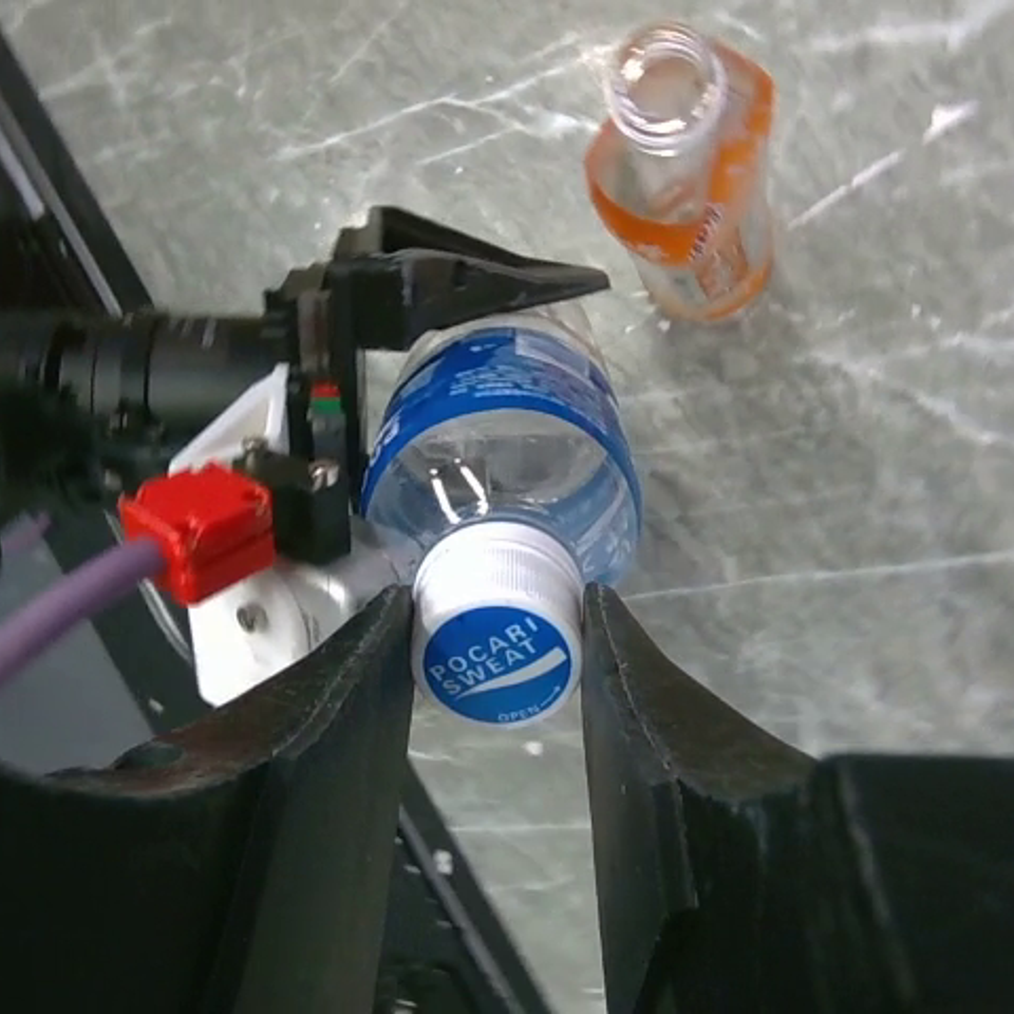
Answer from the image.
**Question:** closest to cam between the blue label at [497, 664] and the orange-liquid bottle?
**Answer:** The blue label

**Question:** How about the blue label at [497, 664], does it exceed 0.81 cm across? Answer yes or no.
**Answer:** Yes

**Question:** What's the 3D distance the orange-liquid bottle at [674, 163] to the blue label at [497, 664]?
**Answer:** 16.5 cm

